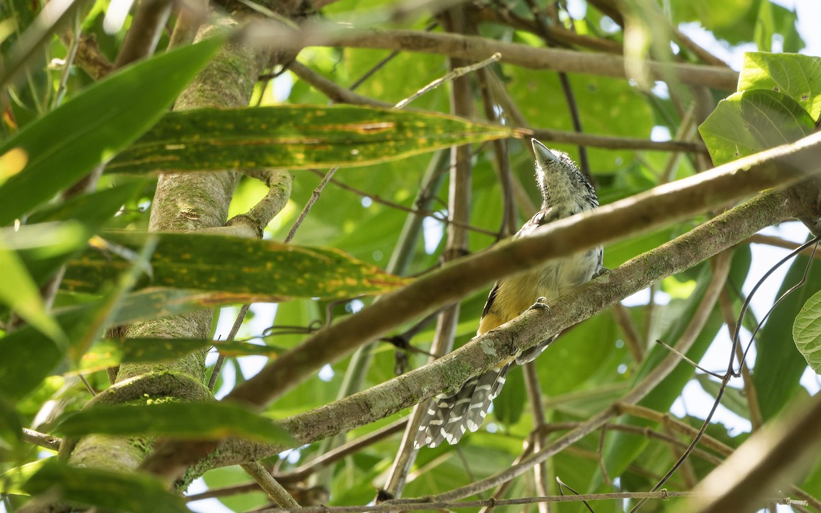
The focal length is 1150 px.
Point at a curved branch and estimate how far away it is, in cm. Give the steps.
Position in the image: (531, 327)
Endpoints: (211, 462), (814, 195)
Span in the image = sqrt((814 - 211)^2 + (462 - 195)^2) = 659 px
Physical span: about 30.9 cm
Distance = focal length * physical span / span in the image = 1150 * 30.9 / 659 = 53.9 cm
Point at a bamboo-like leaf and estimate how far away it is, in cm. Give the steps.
Position in the image: (294, 138)
Endpoints: (110, 164), (510, 128)
Span in the image = sqrt((510 - 110)^2 + (164 - 128)^2) = 402 px
Physical span: about 16.6 cm
Distance = focal length * physical span / span in the image = 1150 * 16.6 / 402 = 47.5 cm
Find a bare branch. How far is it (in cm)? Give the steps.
Position in the image: (481, 50)
Endpoints: (247, 30), (735, 75)
Span in the image = sqrt((735 - 247)^2 + (75 - 30)^2) = 490 px
Physical span: about 32.0 cm
Distance = focal length * physical span / span in the image = 1150 * 32.0 / 490 = 75.1 cm
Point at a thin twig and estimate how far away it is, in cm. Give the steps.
Position in the image: (450, 245)
Endpoints: (401, 495), (463, 12)
Span in the image = sqrt((463 - 401)^2 + (495 - 12)^2) = 487 px
Physical span: about 34.2 cm
Distance = focal length * physical span / span in the image = 1150 * 34.2 / 487 = 80.8 cm
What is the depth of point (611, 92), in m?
0.990
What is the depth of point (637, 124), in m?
1.006
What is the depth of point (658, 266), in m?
0.548
